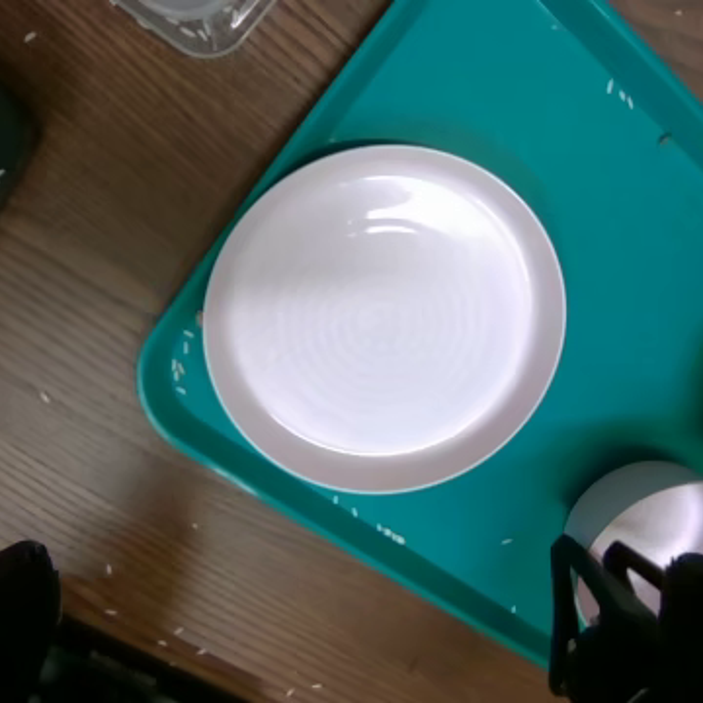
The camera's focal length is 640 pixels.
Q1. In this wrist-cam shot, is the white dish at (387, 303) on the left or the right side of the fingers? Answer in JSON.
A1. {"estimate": "right"}

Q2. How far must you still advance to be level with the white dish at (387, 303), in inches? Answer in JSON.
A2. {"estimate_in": 9.6}

